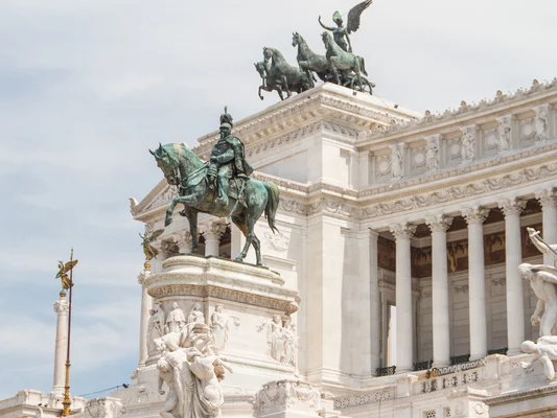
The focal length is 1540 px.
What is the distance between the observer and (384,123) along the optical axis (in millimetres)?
73589

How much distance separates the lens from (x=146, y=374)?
4111cm

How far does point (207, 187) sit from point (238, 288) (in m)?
3.32

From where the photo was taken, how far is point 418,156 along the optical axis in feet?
232

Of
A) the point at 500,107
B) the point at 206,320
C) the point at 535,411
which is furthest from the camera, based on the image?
the point at 500,107

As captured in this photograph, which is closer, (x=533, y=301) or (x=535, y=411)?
(x=535, y=411)

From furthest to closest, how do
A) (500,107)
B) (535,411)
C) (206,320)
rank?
1. (500,107)
2. (206,320)
3. (535,411)

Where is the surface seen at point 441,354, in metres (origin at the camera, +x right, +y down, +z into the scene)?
(7.05, 6.31, 66.85)

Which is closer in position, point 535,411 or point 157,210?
point 535,411

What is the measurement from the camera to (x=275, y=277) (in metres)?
43.5

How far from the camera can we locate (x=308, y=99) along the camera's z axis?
71696mm

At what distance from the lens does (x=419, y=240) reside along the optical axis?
74.4m

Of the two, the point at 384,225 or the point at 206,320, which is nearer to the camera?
the point at 206,320

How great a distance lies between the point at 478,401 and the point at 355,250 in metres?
33.3

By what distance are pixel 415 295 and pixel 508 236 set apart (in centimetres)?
896

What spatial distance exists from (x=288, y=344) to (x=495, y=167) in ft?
85.2

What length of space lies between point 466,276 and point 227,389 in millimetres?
35052

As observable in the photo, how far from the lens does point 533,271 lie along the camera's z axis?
27.1 m

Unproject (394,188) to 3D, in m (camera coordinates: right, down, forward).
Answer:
(5.28, -0.93, 70.28)

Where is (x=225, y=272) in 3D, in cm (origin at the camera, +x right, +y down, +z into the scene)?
(-146, 173, 4237)

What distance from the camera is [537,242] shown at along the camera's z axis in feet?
90.0

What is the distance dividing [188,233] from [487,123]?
50.0ft

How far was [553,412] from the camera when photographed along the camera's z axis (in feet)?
82.8
